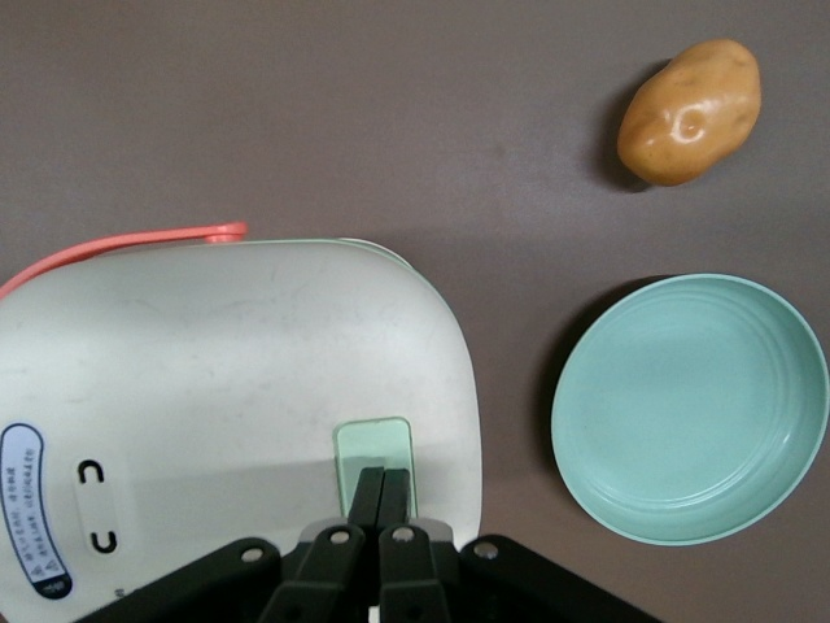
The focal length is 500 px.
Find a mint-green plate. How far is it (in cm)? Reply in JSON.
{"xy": [690, 405], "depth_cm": 36.2}
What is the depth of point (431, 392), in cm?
16.9
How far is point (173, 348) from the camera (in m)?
0.159
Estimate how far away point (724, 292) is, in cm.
33.8
